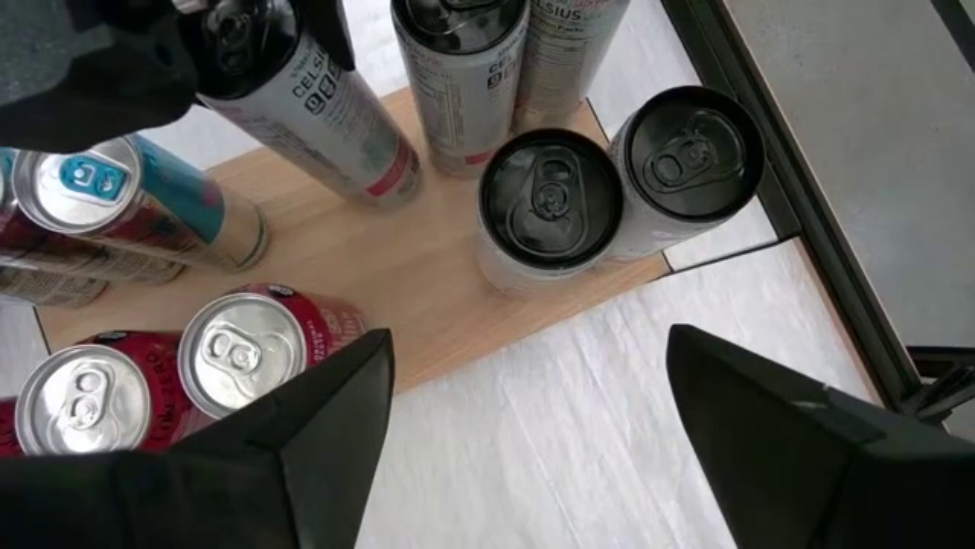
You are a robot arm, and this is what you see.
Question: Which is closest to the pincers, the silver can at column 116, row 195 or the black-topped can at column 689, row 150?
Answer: The black-topped can

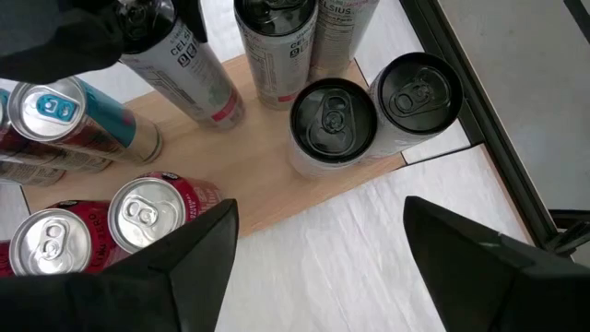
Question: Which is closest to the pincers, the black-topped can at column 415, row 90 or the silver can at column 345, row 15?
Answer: The black-topped can

